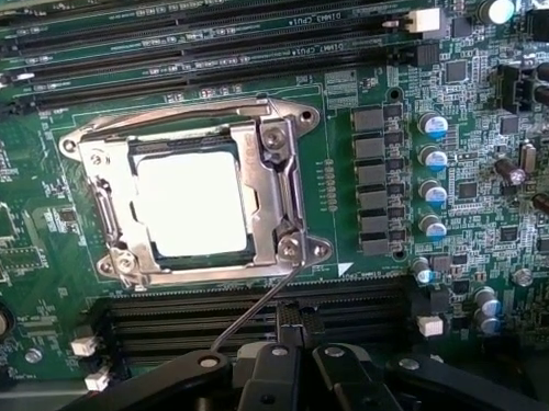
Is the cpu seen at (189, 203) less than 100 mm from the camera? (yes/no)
No
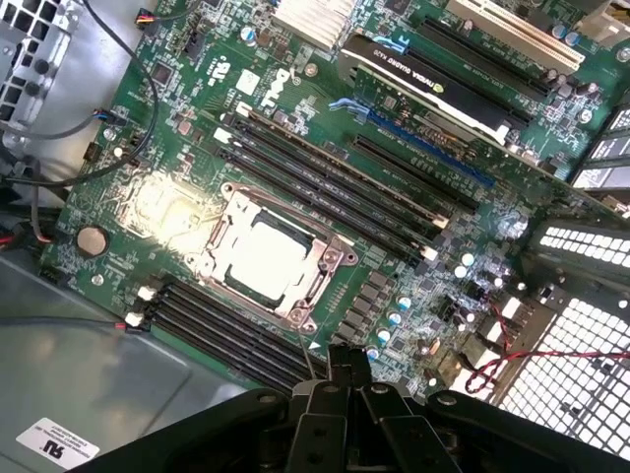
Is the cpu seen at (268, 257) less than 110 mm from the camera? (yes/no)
No
